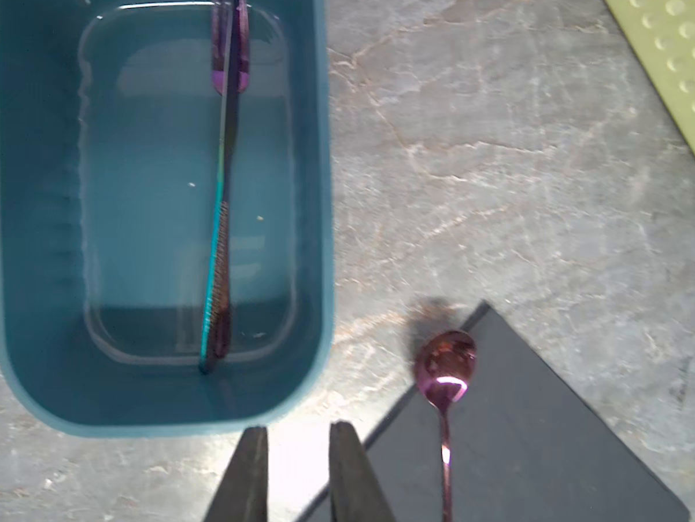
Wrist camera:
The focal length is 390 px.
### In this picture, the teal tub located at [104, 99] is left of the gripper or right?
That's left.

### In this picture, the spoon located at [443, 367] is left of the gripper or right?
That's right.

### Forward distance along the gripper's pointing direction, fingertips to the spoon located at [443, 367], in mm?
114 millimeters or so.

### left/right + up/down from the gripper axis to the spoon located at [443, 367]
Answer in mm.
Shift 95 millimeters right and 90 millimeters down.

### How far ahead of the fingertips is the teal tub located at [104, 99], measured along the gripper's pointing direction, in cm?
19.6 centimeters more.

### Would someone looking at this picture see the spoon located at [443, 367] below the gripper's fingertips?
No.

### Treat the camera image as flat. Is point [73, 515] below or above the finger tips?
Point [73, 515] appears below the finger tips in the camera image.

